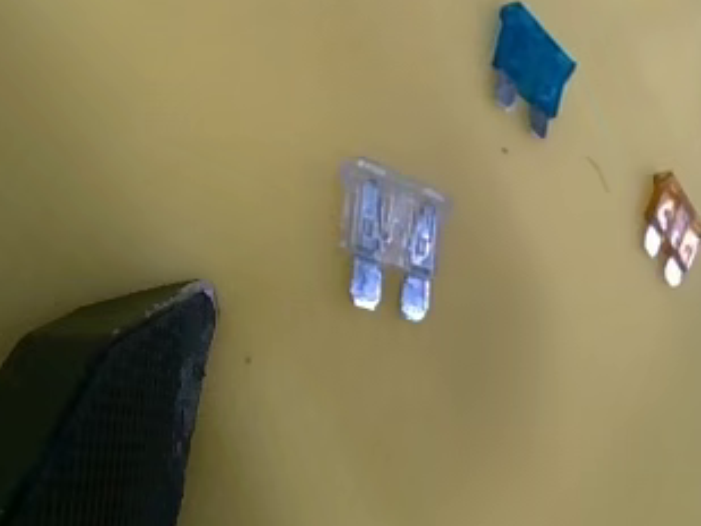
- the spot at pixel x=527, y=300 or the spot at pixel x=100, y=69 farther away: the spot at pixel x=527, y=300
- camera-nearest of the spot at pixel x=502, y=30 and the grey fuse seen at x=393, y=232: the grey fuse seen at x=393, y=232
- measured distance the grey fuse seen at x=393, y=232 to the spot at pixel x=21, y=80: 4.9 centimetres
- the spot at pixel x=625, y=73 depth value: 18.7 centimetres
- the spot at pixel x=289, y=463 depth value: 10.4 centimetres
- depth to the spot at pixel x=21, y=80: 9.2 centimetres
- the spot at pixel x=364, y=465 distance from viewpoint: 11.2 centimetres
